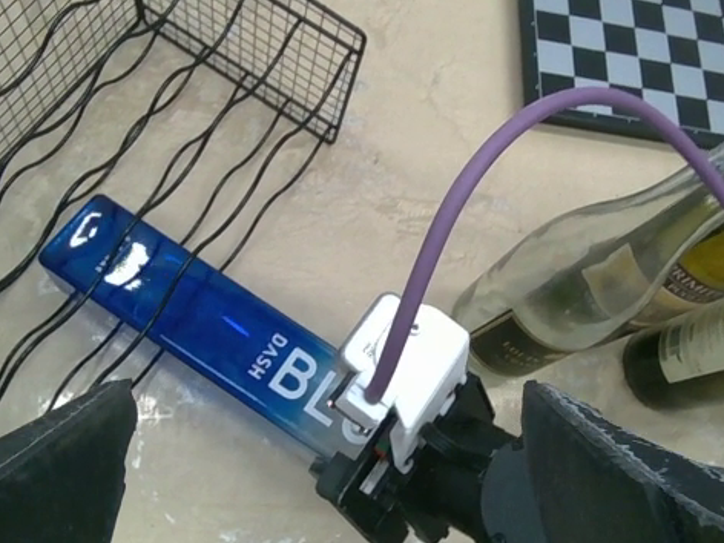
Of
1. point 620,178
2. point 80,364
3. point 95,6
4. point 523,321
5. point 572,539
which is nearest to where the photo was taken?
point 572,539

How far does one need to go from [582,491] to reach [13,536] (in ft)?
0.289

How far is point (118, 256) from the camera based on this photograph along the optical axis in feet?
1.331

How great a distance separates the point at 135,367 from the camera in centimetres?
47.3

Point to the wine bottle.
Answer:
[194, 319]

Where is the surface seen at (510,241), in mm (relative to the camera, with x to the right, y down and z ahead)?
(128, -26, 571)

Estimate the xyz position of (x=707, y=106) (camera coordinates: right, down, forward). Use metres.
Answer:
(0.339, -0.161, 0.644)

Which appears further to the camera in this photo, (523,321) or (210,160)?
(210,160)

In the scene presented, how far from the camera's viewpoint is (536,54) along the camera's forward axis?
619 mm

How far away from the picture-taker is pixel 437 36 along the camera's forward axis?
2.057 feet

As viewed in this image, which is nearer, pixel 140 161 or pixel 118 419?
pixel 118 419

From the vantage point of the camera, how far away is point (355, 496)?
31.6 cm

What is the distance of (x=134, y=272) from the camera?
15.93 inches

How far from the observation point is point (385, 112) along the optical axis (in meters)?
0.588

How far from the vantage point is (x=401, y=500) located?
0.323m

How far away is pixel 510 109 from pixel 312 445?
15.00 inches

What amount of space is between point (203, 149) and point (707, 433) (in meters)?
0.484

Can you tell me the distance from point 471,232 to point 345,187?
0.114m
